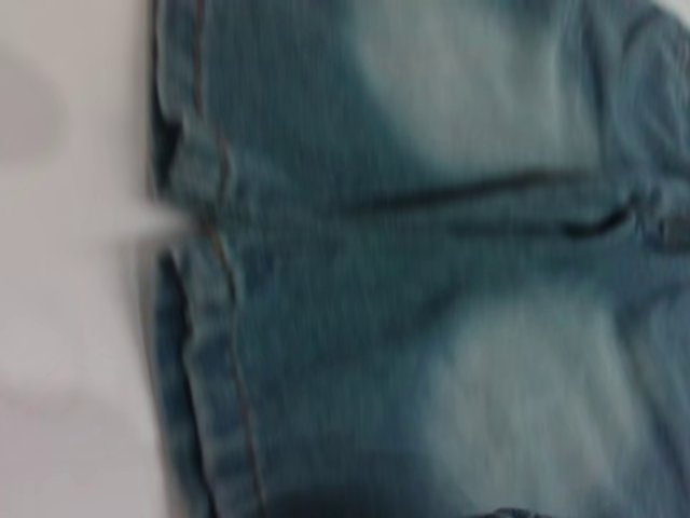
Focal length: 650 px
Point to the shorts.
(453, 270)

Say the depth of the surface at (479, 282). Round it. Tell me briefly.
Its depth is about 28 cm.

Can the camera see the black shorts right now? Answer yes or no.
no

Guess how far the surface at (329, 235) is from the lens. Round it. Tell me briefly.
Maybe 23 cm.

